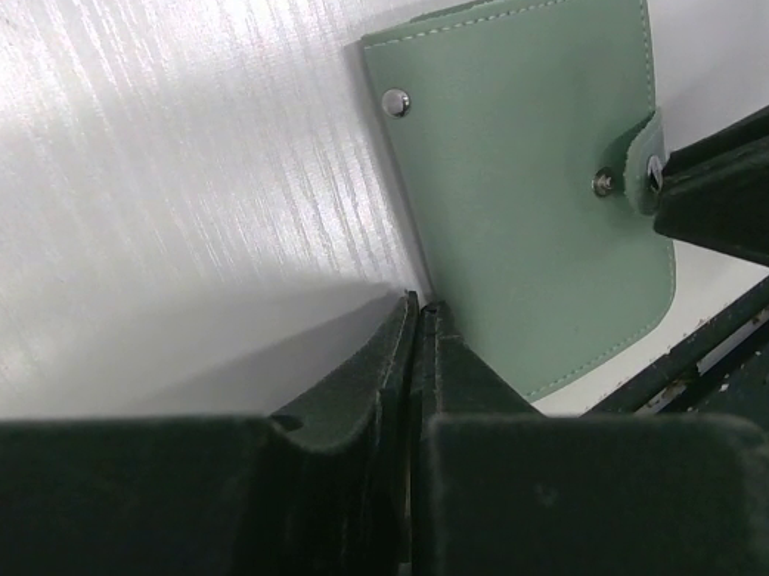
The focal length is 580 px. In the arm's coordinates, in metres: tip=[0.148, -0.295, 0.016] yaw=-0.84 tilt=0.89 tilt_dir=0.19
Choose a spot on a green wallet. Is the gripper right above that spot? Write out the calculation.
Green wallet: pixel (515, 95)
Spot straight below the gripper: (417, 311)
Gap right in the picture ≈ 0.018 m
Gap up in the picture ≈ 0.055 m
Picture right, in the arm's axes = (cos(yaw), sin(yaw)) = (cos(-0.84), sin(-0.84)) = (0.667, -0.745)
Picture up, in the arm's axes = (-sin(yaw), cos(yaw)) = (0.745, 0.667)
Move = gap right × picture right + gap up × picture up = 0.018 × (0.667, -0.745) + 0.055 × (0.745, 0.667) = (0.053, 0.023) m
Target = tip + move = (0.148, -0.295) + (0.053, 0.023) = (0.201, -0.272) m
Distance to move = √(0.053² + 0.023²) = 0.058 m
Lined up (within 0.02 m)? 0.058 ≥ 0.02, so no
